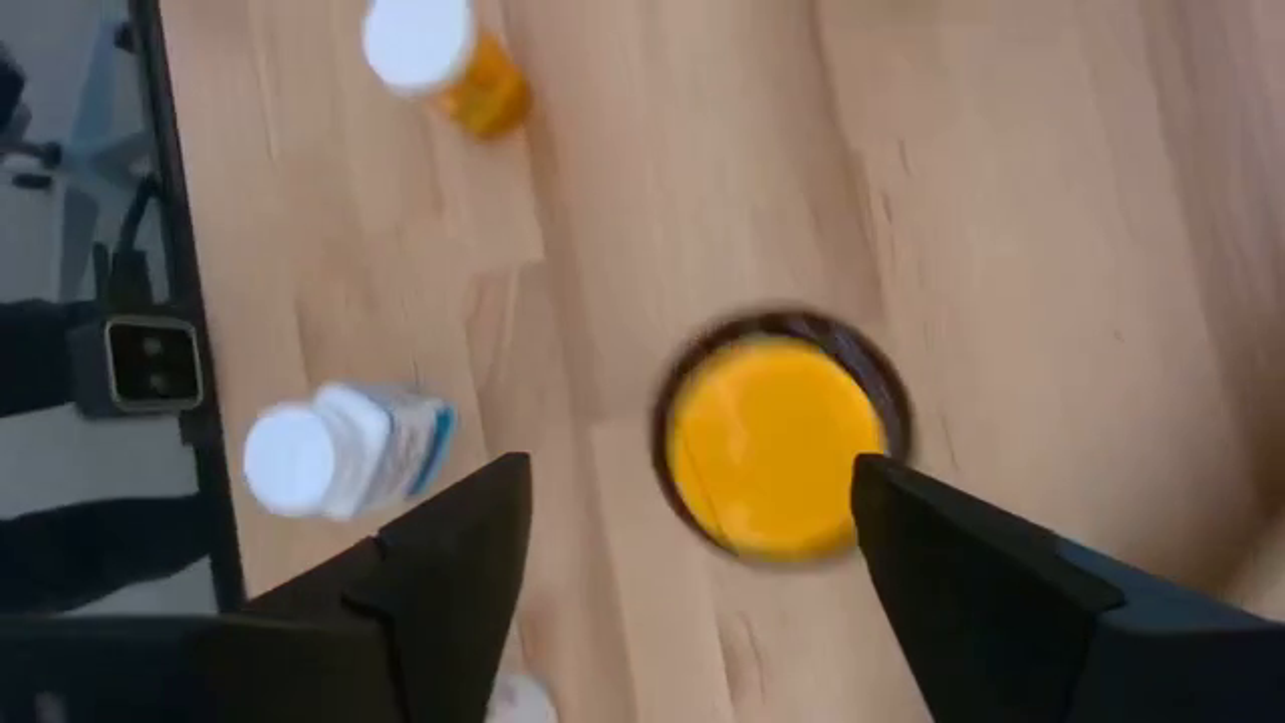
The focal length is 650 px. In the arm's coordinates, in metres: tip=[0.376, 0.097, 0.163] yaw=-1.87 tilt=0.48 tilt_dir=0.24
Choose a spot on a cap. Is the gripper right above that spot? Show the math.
Cap: pixel (774, 446)
Spot straight below the gripper: (724, 461)
Gap right in the image ≈ 0.010 m
Gap up in the image ≈ 0.004 m
Image right, in the arm's axes = (cos(yaw), sin(yaw)) = (cos(-1.87), sin(-1.87)) = (-0.295, -0.956)
Image up, in the arm's axes = (-sin(yaw), cos(yaw)) = (0.956, -0.295)
Move = gap right × image right + gap up × image up = 0.010 × (-0.295, -0.956) + 0.004 × (0.956, -0.295) = (0.001, -0.011) m
Goal = tip + move = (0.376, 0.097) + (0.001, -0.011) = (0.377, 0.086) m
Length of the move = √(0.001² + (-0.011)²) = 0.011 m
Lined up (within 0.02 m)? 0.011 < 0.02, so yes
